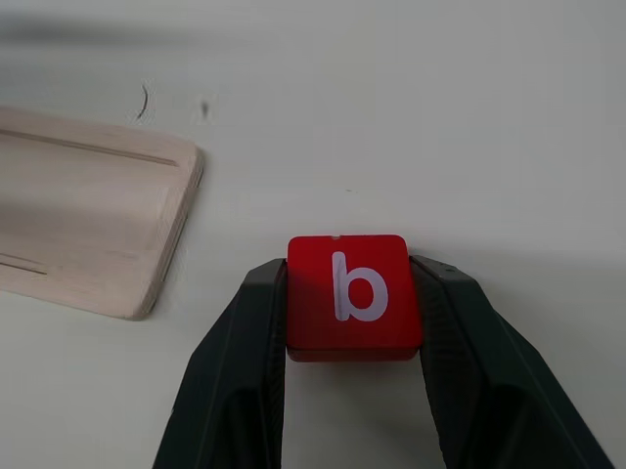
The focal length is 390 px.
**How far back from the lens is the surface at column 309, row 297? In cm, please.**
That's 9.2 centimetres.

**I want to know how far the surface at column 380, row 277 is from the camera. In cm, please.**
Around 9.4 centimetres.

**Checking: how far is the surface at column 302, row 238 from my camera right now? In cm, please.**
Its depth is about 9.9 centimetres.

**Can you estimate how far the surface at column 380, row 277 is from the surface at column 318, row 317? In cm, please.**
Straight line: 1.8 centimetres.

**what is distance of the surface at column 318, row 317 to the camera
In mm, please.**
90 millimetres, roughly.

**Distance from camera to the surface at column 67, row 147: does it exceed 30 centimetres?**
no

